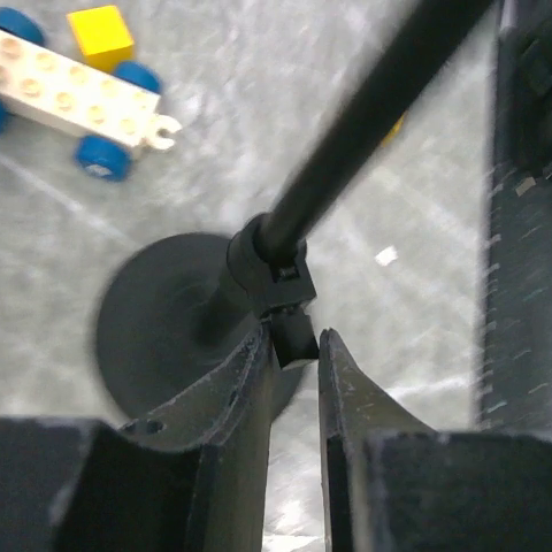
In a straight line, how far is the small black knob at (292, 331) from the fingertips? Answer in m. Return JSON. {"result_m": 0.018}
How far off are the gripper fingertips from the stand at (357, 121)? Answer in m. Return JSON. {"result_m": 0.080}
